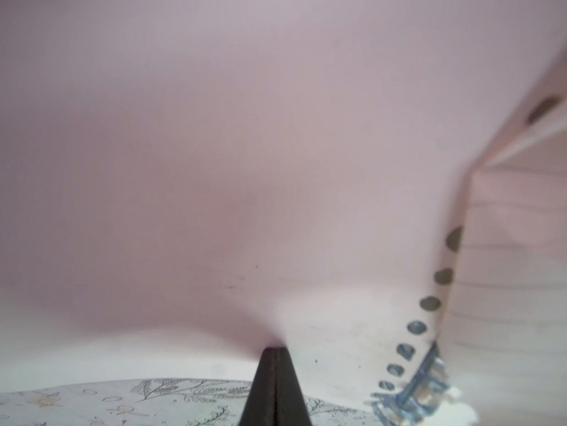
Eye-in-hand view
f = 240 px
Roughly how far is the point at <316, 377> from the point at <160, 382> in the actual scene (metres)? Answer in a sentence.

The actual distance between the point at <316, 377> and the point at <160, 382> is close to 0.072 meters.

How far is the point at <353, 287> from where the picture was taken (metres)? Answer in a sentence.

Relative to the camera, the point at <353, 287> sits at a depth of 0.073 meters.

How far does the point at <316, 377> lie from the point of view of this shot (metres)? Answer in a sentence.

Seen from the camera, the point at <316, 377> lies at a depth of 0.102 meters.

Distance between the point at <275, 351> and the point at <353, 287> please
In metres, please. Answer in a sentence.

The distance of the point at <275, 351> from the point at <353, 287> is about 0.039 meters.

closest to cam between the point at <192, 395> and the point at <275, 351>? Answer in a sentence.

Of the point at <192, 395> and the point at <275, 351>, the lower depth value goes to the point at <275, 351>.

